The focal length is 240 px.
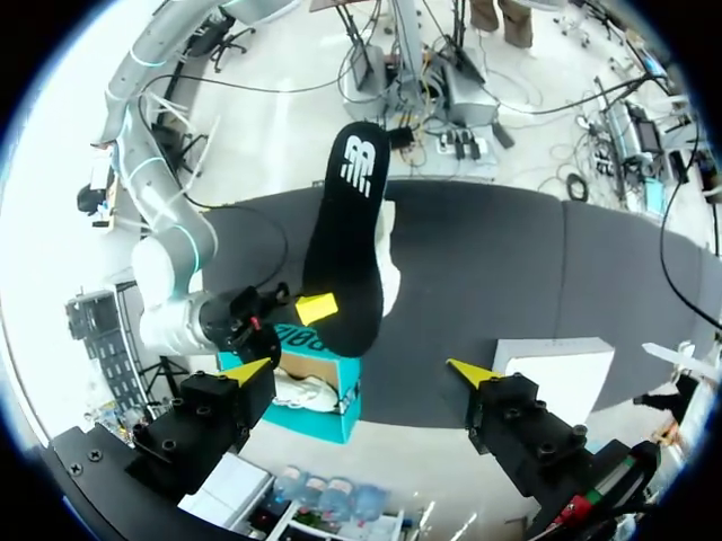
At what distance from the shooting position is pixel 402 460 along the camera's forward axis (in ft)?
5.189

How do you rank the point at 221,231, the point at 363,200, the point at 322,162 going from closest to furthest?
1. the point at 363,200
2. the point at 221,231
3. the point at 322,162

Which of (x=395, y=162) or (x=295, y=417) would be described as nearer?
(x=295, y=417)

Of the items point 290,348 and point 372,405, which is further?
point 372,405

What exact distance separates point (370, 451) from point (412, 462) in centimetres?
38.4

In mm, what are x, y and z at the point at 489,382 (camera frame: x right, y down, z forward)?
(45, 37, 70)

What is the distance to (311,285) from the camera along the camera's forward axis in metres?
0.253

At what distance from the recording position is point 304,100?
133.4cm

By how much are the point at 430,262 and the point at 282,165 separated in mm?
1351

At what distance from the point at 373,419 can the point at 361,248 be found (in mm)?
653

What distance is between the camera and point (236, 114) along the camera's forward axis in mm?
1491

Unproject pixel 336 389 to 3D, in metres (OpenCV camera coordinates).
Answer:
(-0.076, 0.344, 0.666)

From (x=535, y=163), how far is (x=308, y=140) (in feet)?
4.756

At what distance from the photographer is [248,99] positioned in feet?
4.740

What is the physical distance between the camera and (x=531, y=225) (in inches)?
18.68

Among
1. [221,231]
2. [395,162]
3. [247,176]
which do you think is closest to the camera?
[221,231]

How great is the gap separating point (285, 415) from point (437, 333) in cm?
52.5

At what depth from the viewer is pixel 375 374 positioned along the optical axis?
2.096 feet

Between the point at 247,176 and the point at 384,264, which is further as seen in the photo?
the point at 247,176

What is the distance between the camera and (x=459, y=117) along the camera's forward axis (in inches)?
37.26

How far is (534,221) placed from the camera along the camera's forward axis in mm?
471

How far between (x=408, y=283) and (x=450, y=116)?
39.48 inches

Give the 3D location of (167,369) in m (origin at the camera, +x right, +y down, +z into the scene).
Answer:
(-2.634, 1.256, 2.243)
